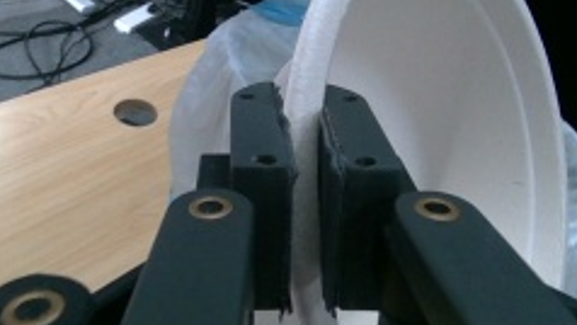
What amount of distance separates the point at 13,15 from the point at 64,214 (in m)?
1.516

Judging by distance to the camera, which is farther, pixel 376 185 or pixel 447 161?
pixel 447 161

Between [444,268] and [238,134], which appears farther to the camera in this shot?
[238,134]

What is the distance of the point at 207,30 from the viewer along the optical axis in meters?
1.871

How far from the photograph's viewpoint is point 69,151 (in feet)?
1.686

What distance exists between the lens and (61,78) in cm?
152.7

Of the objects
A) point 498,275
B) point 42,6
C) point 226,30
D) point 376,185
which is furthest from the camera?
point 42,6

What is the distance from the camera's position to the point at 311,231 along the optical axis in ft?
0.340

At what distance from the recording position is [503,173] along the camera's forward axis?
213mm

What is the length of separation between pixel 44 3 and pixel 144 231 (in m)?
1.626

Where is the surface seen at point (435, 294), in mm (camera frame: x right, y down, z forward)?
(18, 16, 66)

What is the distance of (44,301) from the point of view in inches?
2.43

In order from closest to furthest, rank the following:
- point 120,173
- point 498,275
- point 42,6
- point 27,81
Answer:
1. point 498,275
2. point 120,173
3. point 27,81
4. point 42,6

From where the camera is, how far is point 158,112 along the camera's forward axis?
1.952 ft

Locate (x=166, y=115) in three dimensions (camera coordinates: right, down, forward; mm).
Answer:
(-141, -55, 597)

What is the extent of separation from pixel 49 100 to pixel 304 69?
1.707ft

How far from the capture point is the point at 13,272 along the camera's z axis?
40.7 centimetres

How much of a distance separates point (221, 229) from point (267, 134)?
27 millimetres

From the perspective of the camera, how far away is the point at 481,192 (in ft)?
0.703

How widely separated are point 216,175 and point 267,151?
0.013 m

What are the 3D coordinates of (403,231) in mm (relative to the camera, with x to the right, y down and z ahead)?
(16, 10, 76)

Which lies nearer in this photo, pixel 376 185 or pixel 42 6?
pixel 376 185

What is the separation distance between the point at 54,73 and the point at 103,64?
0.160 meters
